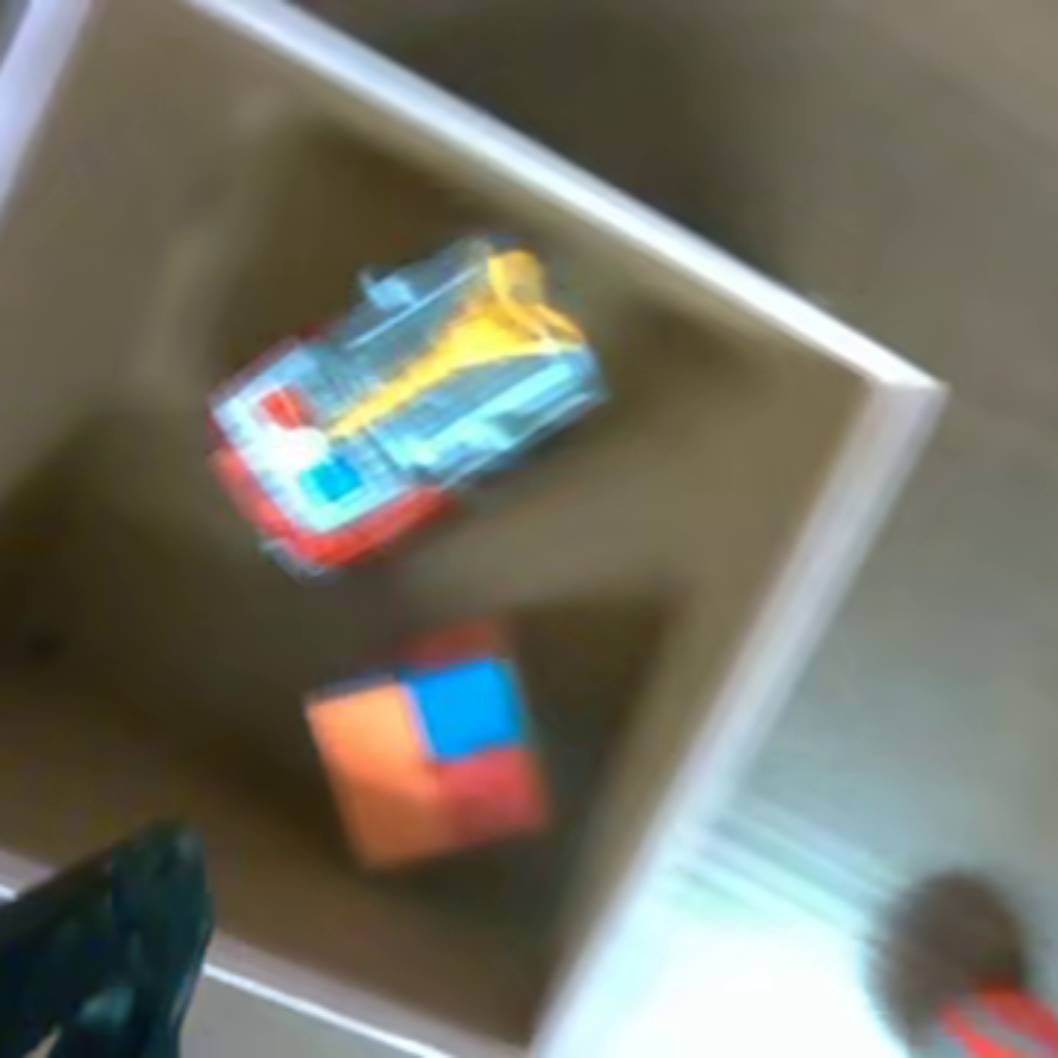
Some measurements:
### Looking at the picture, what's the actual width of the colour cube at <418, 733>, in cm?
5.4

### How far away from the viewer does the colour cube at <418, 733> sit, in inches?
10.2

